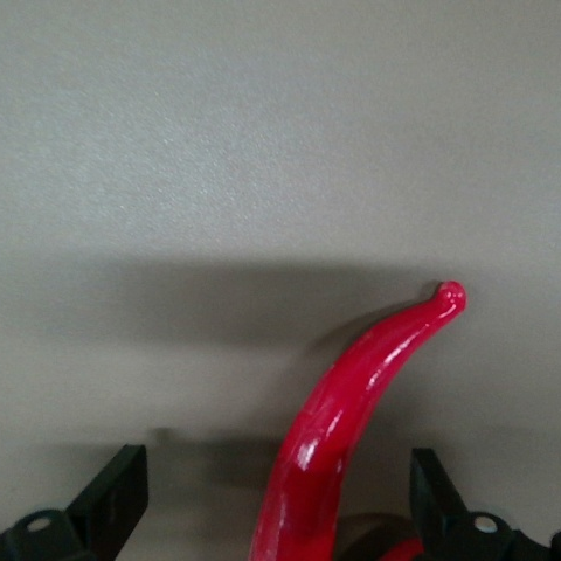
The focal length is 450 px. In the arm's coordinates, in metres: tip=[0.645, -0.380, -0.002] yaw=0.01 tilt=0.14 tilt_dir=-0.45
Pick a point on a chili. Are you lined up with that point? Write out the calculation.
Chili: pixel (340, 421)
Spot straight below the gripper: (280, 456)
Gap right in the image ≈ 0.019 m
Gap up in the image ≈ 0.019 m
Image right, in the arm's axes = (cos(yaw), sin(yaw)) = (cos(0.01), sin(0.01)) = (1.000, 0.010)
Image up, in the arm's axes = (-sin(yaw), cos(yaw)) = (-0.010, 1.000)
Move = gap right * image right + gap up * image up = 0.019 * (1.000, 0.010) + 0.019 * (-0.010, 1.000) = (0.019, 0.019) m
Goal = tip + move = (0.645, -0.380) + (0.019, 0.019) = (0.664, -0.361) m
Length of the move = sqrt(0.019^2 + 0.019^2) = 0.027 m
Lined up (within 0.02 m)? 0.027 >= 0.02, so no
